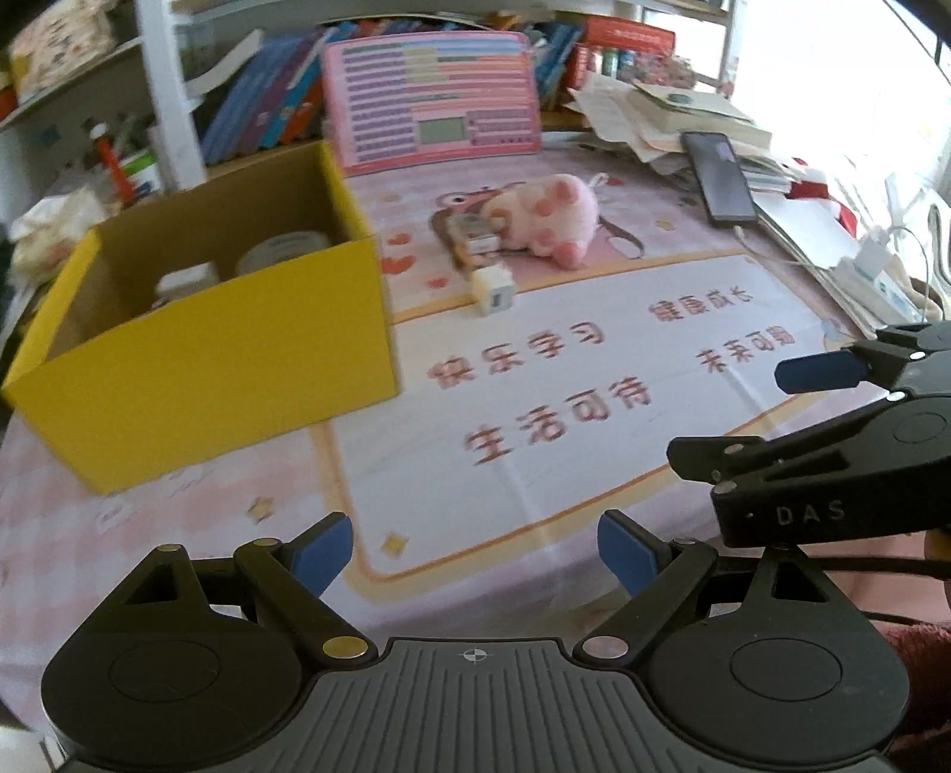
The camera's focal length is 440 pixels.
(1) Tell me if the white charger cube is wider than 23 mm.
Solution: Yes
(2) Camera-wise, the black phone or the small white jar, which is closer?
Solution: The small white jar
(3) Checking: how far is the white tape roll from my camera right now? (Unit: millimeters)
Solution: Approximately 349 mm
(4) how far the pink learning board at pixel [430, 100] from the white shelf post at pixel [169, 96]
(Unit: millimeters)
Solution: Approximately 378 mm
